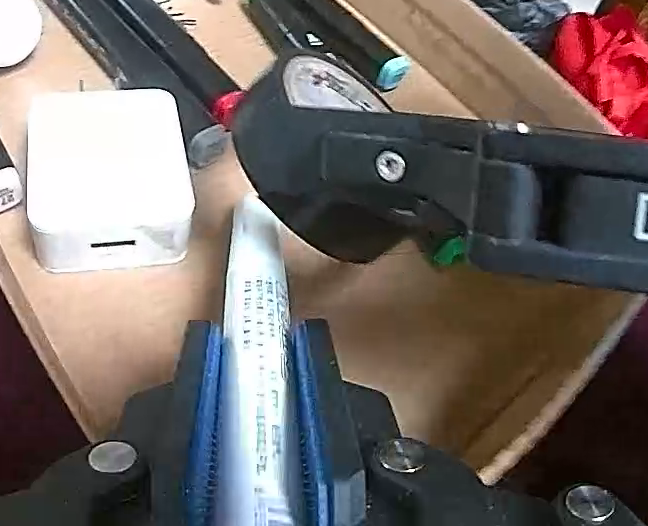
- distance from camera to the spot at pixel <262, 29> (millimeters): 244
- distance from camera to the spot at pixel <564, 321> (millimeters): 202
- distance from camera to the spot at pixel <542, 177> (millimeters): 78
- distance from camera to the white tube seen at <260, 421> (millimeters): 103
